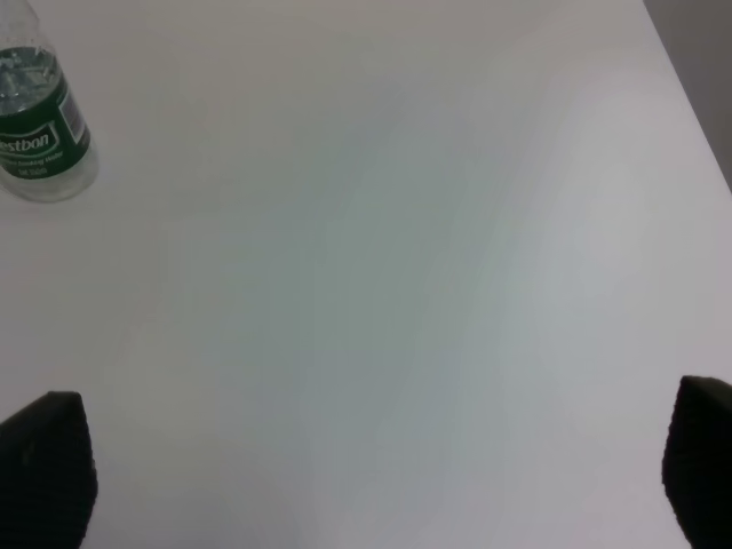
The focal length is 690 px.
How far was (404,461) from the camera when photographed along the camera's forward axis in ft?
1.099

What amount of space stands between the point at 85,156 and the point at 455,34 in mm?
286

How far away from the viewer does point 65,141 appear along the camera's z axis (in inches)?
14.26

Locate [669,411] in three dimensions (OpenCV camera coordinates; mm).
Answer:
(158, 68, 359)

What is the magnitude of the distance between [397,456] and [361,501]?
2.8 cm

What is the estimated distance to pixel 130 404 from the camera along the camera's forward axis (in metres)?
0.341

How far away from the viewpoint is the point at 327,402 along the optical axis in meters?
0.350

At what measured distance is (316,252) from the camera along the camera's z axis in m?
0.400

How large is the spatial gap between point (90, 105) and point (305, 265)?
18.5cm

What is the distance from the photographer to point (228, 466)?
1.077 ft

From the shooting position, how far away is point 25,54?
322 millimetres

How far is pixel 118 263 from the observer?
1.259 feet

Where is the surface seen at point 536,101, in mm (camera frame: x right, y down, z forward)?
(122, -125, 487)

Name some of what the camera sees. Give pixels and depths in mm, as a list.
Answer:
- bottle (40, 137): 349 mm

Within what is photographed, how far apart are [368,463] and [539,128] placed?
26.4 cm
